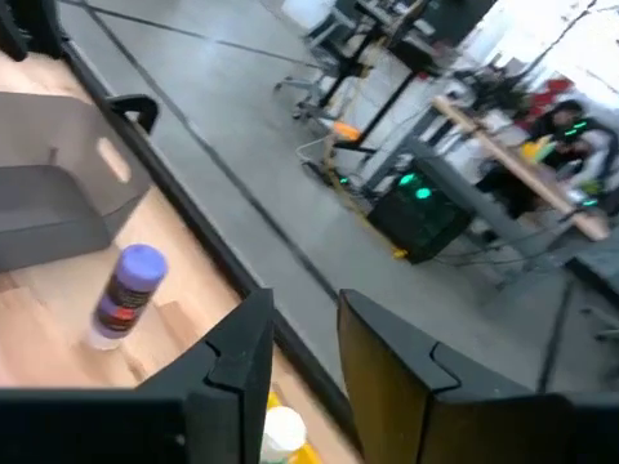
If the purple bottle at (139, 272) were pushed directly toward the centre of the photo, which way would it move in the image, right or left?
right
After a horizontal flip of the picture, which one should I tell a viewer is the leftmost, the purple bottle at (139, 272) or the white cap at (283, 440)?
the white cap
